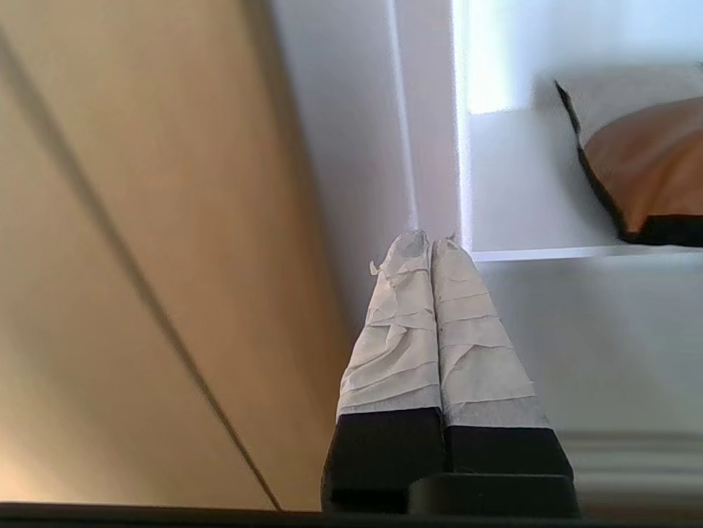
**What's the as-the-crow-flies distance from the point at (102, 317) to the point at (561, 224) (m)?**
0.593

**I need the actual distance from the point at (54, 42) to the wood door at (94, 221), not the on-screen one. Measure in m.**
0.130

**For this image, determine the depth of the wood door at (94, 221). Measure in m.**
0.381

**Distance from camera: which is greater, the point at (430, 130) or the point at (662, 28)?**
point at (662, 28)

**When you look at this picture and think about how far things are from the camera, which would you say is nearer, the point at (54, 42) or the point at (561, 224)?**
point at (54, 42)

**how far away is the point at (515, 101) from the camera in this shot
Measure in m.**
0.957

